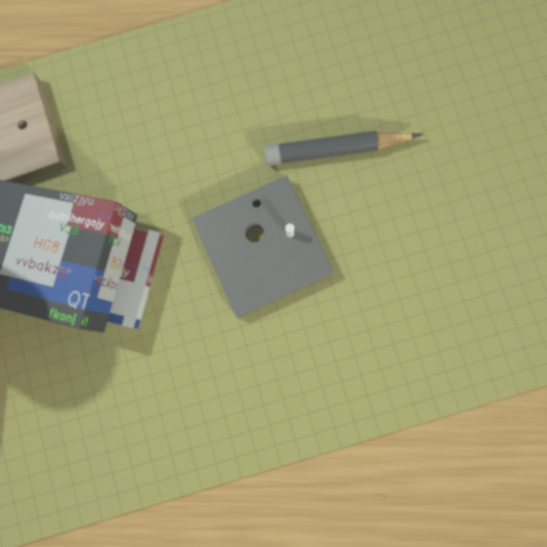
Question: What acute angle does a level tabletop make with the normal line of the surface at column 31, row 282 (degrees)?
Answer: 80

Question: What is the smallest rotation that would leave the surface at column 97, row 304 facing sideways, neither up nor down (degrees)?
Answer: 10

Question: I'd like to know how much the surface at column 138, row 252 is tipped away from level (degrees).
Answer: 0

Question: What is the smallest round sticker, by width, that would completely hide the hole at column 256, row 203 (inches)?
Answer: 0.2

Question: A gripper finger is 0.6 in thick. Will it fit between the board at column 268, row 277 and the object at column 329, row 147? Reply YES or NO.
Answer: NO

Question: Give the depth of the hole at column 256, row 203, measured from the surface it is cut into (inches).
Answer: 0.3

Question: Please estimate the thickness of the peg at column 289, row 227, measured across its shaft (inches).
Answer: 0.2

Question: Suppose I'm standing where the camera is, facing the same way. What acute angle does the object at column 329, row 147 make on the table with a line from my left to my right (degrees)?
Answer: 7

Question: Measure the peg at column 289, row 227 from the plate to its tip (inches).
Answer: 0.5

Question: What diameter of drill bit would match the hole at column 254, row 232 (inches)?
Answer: 0.4

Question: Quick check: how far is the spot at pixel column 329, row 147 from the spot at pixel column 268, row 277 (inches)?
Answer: 3.2

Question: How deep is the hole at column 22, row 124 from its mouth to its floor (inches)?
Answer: 0.2

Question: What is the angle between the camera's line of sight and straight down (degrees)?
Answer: 9

